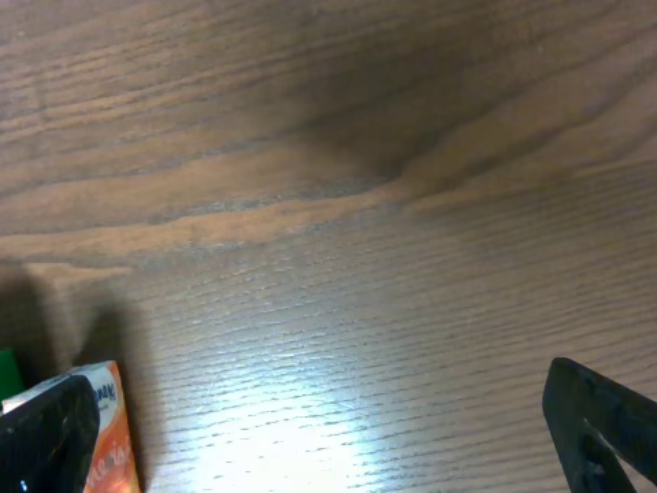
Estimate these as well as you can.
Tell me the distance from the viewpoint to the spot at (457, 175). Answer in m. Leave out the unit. 0.210
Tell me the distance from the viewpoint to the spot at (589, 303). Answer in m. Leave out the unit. 0.208
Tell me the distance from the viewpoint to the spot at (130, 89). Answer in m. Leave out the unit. 0.216
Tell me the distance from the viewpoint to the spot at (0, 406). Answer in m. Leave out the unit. 0.195
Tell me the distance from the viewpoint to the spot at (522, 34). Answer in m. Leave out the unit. 0.207
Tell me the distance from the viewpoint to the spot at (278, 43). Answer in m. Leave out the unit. 0.212
